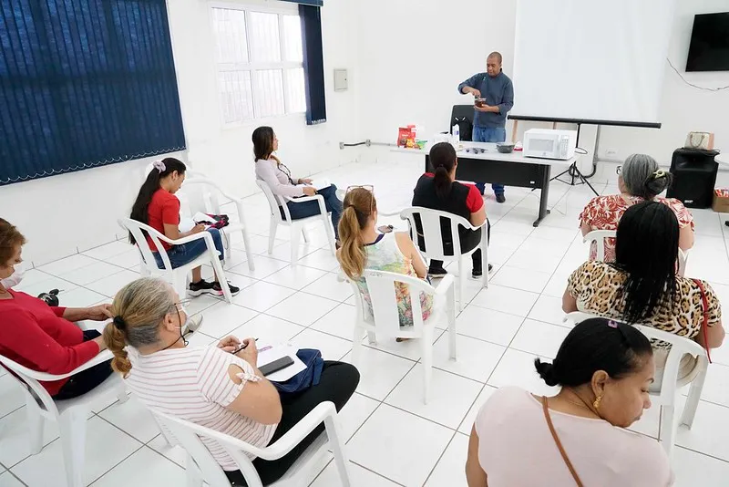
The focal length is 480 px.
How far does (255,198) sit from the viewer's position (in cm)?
585

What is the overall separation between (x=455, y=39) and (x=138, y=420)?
5840 millimetres

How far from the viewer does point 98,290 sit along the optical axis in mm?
3617

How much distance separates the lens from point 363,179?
21.7 ft

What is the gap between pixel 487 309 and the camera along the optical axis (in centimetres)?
313

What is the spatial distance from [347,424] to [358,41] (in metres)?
6.26

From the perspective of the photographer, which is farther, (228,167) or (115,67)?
(228,167)

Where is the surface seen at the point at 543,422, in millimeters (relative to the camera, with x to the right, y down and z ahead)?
(393, 393, 1049)

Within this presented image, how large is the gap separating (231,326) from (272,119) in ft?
12.2

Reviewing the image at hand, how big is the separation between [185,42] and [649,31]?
4.82 metres

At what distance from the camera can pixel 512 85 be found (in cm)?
543

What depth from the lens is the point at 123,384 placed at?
1987 mm

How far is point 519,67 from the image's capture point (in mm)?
5758

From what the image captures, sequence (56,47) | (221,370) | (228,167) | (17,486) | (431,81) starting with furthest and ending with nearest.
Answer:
1. (431,81)
2. (228,167)
3. (56,47)
4. (17,486)
5. (221,370)

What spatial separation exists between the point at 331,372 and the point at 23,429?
1.59m

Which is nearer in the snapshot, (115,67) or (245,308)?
(245,308)

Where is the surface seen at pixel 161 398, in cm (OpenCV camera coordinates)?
(-59, 45, 138)

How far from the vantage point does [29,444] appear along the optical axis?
7.05 feet

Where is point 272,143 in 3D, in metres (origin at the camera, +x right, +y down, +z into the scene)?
(-0.72, -0.78, 3.76)

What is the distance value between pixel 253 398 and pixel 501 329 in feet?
6.23

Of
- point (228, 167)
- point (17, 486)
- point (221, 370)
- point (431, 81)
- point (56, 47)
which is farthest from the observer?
point (431, 81)

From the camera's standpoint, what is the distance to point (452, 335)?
259cm

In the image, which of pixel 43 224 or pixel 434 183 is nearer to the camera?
pixel 434 183
